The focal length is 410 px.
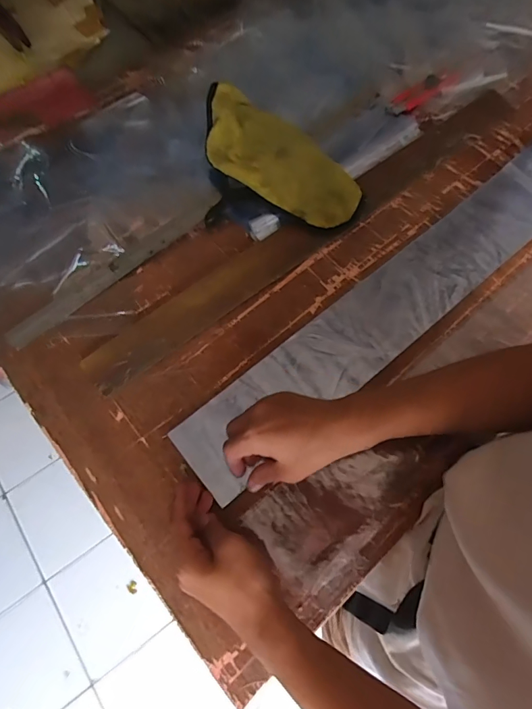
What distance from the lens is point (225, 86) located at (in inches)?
22.05

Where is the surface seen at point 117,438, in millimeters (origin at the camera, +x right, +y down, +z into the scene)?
(-171, 97, 471)

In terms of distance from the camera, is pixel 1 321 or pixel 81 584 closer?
pixel 1 321

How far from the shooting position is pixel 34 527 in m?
1.386

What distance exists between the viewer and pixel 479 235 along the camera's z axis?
0.577m

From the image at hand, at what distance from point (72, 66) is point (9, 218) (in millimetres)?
359

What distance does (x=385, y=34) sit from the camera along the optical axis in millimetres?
685

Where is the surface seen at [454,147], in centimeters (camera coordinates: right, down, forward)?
(29.6, -32.6, 64.4)

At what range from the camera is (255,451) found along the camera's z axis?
389 millimetres

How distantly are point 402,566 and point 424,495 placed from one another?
3.08 inches

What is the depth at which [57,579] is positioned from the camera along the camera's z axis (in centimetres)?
131.6

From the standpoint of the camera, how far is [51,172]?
0.628 m

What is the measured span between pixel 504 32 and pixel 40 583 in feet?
6.014

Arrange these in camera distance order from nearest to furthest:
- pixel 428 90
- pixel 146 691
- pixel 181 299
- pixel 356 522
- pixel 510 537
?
pixel 510 537 < pixel 356 522 < pixel 181 299 < pixel 428 90 < pixel 146 691

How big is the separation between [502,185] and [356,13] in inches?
15.30

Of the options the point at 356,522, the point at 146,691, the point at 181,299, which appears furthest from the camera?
the point at 146,691

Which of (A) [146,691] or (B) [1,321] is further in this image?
(A) [146,691]

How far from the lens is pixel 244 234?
0.576 m

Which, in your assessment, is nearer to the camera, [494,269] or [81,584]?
[494,269]

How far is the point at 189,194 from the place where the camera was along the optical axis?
57.6 centimetres

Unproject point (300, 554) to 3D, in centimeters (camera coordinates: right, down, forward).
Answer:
(3.6, 21.3, 43.6)

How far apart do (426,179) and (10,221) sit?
60.4 centimetres

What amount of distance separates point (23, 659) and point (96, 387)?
1283 millimetres
